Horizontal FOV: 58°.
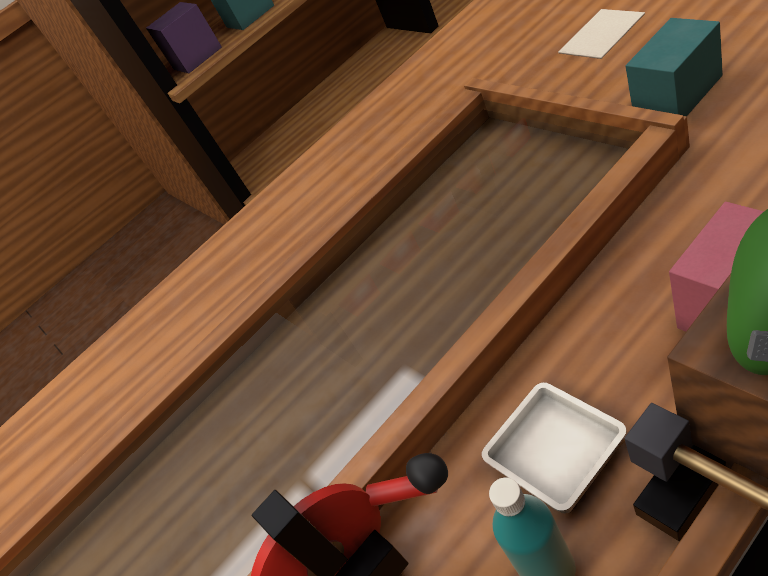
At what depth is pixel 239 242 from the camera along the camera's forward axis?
5.385 ft

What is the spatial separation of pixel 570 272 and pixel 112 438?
2.812 feet

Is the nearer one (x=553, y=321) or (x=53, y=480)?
(x=553, y=321)

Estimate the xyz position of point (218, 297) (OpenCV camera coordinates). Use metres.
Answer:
(-0.363, 0.021, 1.531)

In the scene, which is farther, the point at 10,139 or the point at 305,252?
the point at 10,139

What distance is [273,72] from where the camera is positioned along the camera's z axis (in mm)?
3285

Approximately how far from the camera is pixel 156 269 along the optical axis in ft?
11.374

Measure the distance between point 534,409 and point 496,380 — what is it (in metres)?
0.088

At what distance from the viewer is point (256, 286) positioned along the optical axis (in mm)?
1506

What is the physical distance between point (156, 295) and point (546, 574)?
113.1 centimetres

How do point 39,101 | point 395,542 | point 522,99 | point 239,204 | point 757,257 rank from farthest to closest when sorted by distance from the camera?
1. point 39,101
2. point 239,204
3. point 522,99
4. point 395,542
5. point 757,257

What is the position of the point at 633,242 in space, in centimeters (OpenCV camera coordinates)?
(42.6, -7.8, 119.1)

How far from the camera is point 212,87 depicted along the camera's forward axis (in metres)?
3.112

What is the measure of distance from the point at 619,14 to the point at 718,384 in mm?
1205

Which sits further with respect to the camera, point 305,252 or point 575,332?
point 305,252

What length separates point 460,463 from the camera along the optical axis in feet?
3.402

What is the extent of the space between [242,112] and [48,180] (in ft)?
3.654

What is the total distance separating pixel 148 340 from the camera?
1.524 metres

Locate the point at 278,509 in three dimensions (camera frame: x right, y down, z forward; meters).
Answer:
(-0.121, 0.254, 0.800)

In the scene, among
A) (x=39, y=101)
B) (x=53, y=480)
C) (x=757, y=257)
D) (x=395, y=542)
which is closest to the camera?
(x=757, y=257)

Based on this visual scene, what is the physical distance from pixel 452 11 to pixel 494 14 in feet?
5.121

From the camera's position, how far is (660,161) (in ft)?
4.049

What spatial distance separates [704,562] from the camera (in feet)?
2.565
